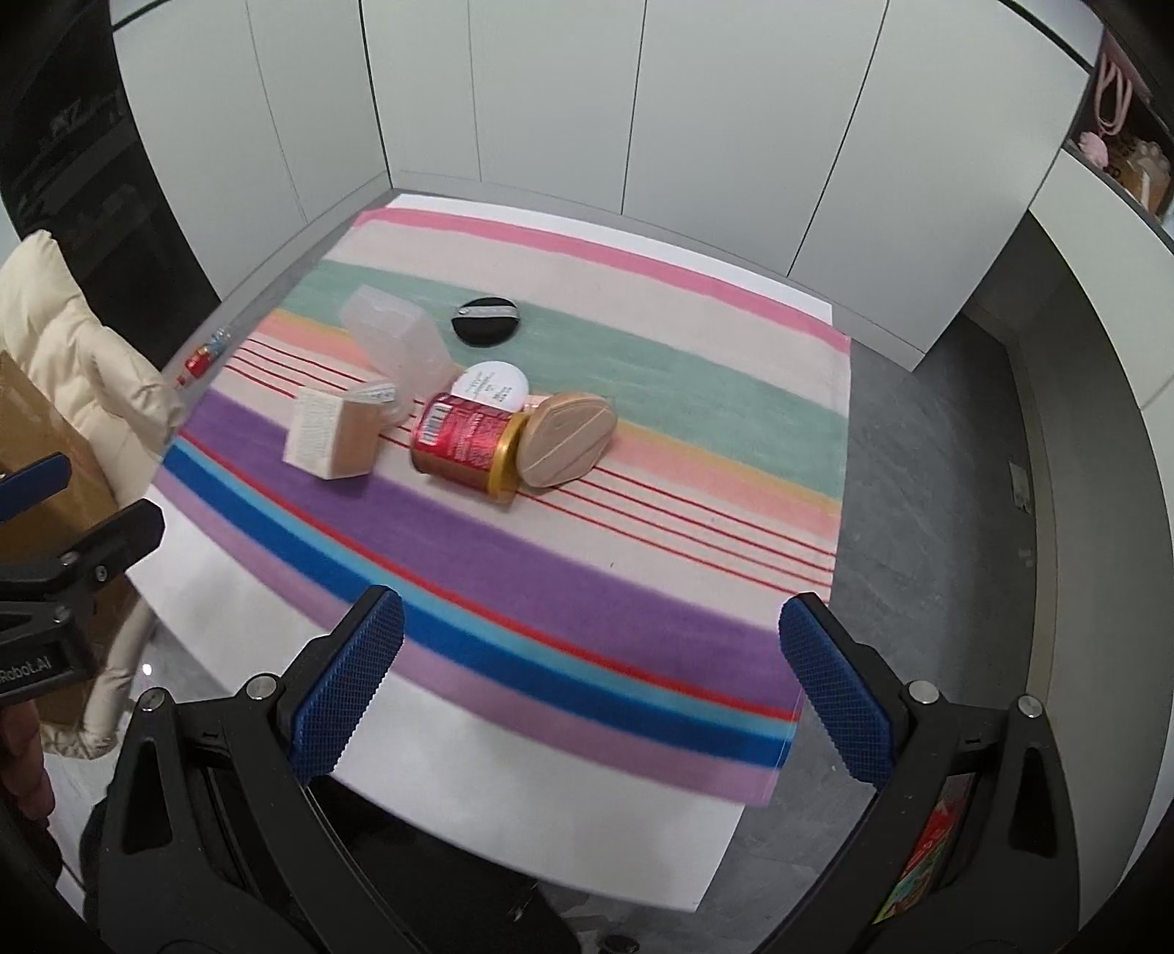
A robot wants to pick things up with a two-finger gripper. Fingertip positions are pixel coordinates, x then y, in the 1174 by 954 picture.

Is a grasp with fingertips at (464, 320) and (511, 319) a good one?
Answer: No

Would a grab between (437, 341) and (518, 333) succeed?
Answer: No

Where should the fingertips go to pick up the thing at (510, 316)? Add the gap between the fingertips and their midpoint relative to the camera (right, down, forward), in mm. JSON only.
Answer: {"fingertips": [[448, 322], [527, 318]], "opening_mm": 68, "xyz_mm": [-85, -120, 364]}

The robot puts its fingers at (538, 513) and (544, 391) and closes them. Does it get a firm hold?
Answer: Yes

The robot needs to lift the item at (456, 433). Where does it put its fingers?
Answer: [[507, 515], [521, 408]]

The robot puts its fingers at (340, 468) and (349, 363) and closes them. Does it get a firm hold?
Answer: No

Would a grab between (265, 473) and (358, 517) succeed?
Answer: No

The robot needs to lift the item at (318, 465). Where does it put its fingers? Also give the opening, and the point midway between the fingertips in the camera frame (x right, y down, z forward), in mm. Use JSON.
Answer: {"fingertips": [[289, 414], [381, 451]], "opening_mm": 89, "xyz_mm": [-171, -21, 265]}

